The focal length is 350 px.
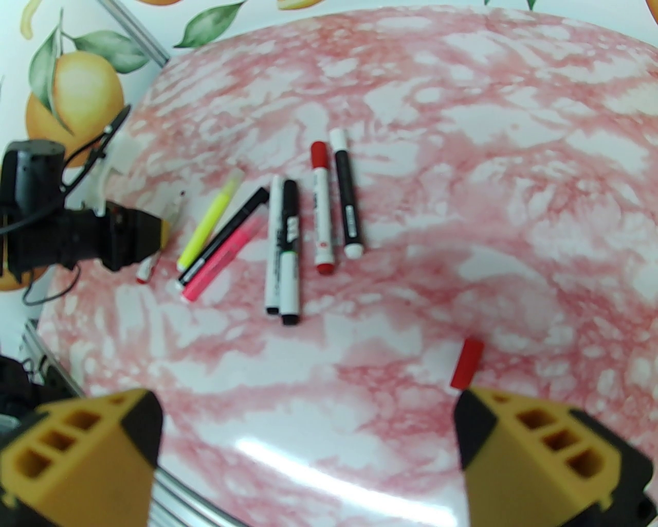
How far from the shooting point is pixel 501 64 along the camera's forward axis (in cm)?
31.0

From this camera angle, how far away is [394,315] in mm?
262

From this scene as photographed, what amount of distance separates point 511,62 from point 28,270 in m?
0.571

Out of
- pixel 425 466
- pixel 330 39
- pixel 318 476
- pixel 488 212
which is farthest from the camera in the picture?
pixel 330 39

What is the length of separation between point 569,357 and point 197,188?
443mm

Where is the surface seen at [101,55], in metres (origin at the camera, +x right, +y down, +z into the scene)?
(-0.493, -0.457, 0.591)

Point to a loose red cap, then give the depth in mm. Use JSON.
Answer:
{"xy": [467, 363], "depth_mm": 213}

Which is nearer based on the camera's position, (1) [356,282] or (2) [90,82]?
(1) [356,282]

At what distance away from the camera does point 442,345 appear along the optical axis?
0.777ft

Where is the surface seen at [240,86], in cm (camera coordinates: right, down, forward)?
(-10.6, -25.2, 48.6)

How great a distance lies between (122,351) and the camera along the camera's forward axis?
37.0 cm

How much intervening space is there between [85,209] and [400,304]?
32.8 cm

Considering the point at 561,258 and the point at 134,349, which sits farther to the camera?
the point at 134,349

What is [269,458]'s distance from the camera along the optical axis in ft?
0.825

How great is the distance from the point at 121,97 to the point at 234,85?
1.306ft

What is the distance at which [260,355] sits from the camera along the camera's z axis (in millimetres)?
295

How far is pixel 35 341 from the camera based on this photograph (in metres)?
0.488

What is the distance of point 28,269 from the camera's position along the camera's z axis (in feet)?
0.787
